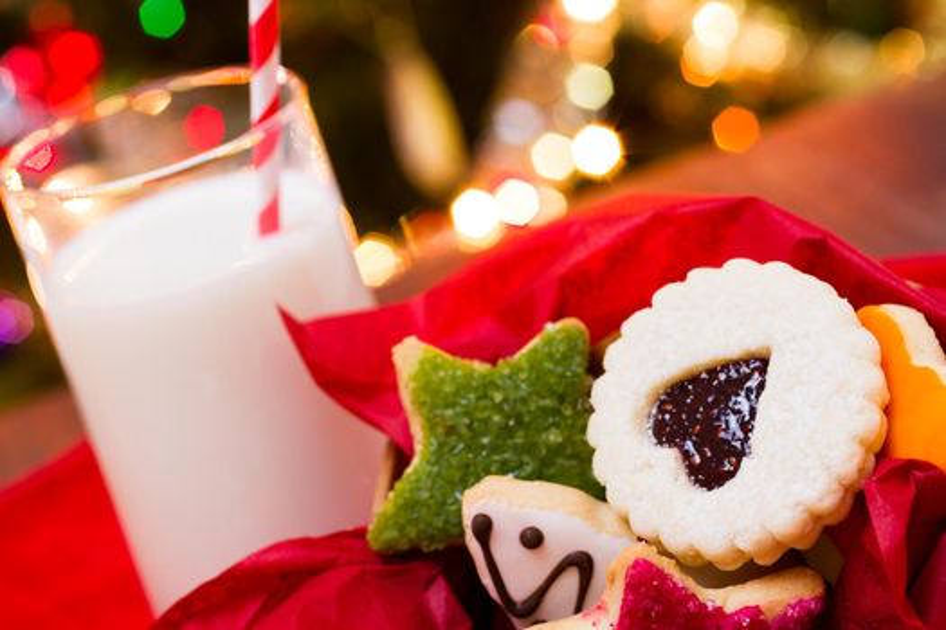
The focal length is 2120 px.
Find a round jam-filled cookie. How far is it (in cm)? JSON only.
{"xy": [739, 414], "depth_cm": 41.9}
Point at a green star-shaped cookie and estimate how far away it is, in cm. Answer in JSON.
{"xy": [485, 431], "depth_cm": 45.6}
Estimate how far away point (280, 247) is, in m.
0.538
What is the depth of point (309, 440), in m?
0.535
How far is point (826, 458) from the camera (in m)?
0.403
